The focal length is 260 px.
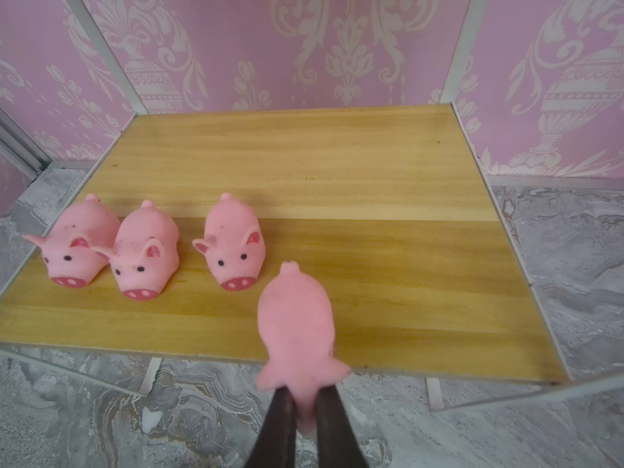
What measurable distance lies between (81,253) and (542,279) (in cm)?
42.3

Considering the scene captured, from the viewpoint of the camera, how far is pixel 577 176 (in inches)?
16.17

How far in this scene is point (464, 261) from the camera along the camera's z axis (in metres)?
0.145

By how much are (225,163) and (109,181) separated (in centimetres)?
9.2

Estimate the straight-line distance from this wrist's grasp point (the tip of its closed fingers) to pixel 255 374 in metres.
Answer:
0.200

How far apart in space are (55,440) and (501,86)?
59.2cm

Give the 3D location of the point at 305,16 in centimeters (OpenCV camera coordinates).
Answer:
(-0.8, -22.4, 28.6)

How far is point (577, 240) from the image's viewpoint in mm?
334

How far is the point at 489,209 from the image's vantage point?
0.163 m

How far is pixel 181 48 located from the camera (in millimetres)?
325

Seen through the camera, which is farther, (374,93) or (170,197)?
(374,93)

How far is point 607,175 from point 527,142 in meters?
0.146

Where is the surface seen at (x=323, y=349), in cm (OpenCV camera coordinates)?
(0.4, 3.4, 8.4)

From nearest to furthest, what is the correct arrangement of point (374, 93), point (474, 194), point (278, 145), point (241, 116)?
1. point (474, 194)
2. point (278, 145)
3. point (241, 116)
4. point (374, 93)

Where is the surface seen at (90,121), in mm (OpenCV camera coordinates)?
(-382, -180, 433)

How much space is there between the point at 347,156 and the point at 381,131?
40mm

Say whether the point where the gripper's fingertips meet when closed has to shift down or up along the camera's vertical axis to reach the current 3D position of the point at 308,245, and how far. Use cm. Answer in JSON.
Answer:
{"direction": "up", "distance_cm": 4.3}

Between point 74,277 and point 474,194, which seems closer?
point 74,277

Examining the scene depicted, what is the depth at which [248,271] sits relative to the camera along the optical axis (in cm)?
13.1

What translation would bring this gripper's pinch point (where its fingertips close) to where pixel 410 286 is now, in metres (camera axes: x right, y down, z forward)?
(0.054, -0.024, 0.043)

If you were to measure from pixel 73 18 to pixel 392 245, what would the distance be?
46.0 cm

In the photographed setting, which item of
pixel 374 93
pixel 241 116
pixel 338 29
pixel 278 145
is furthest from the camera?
pixel 374 93

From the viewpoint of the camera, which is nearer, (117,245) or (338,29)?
(117,245)

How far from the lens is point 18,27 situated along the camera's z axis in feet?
1.072

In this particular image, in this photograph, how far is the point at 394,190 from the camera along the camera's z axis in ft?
0.575

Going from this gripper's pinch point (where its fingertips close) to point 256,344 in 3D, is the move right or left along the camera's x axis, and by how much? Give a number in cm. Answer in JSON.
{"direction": "left", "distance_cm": 2.4}

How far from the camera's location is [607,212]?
1.162 ft
